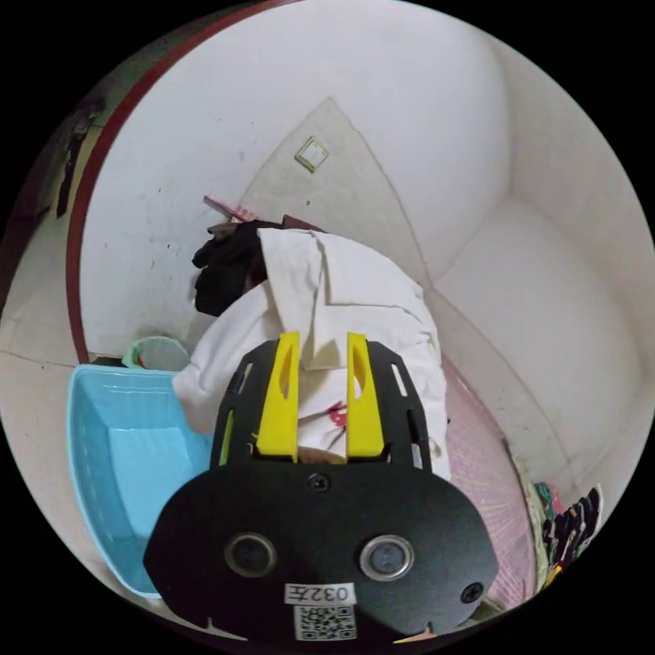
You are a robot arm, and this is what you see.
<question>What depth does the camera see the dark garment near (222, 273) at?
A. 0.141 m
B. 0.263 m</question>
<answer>B</answer>
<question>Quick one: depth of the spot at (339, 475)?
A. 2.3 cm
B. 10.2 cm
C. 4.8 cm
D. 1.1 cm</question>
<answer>C</answer>
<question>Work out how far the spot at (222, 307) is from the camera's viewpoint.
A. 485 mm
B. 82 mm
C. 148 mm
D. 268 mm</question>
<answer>D</answer>
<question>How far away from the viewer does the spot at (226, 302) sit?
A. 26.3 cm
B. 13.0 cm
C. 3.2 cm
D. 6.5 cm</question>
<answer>A</answer>
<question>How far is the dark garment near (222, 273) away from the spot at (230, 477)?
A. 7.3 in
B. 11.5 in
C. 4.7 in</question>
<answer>B</answer>
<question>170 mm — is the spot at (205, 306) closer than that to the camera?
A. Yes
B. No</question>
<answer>B</answer>
